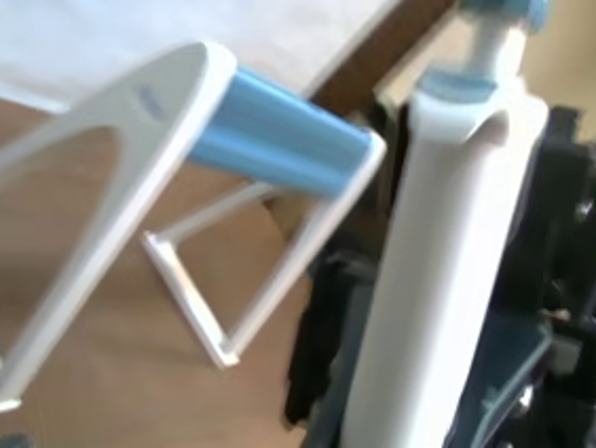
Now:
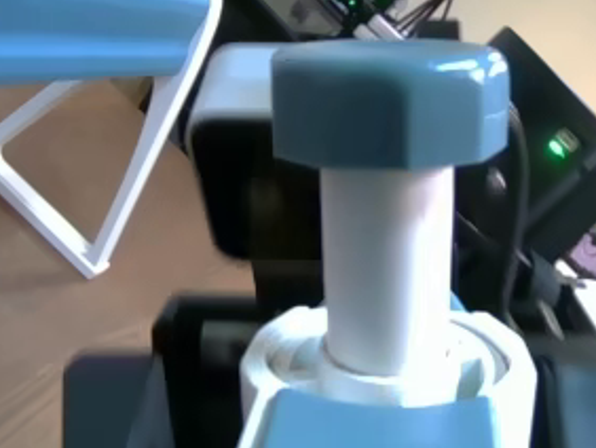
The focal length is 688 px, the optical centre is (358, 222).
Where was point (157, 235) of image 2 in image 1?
[282, 350]
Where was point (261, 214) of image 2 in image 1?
moved
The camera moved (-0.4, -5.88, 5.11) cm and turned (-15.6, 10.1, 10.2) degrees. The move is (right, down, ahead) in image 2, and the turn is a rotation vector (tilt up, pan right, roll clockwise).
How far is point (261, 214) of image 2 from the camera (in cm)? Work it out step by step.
In image 1: it moved, so can't triangulate
Estimated depth ≈ 16.6 cm
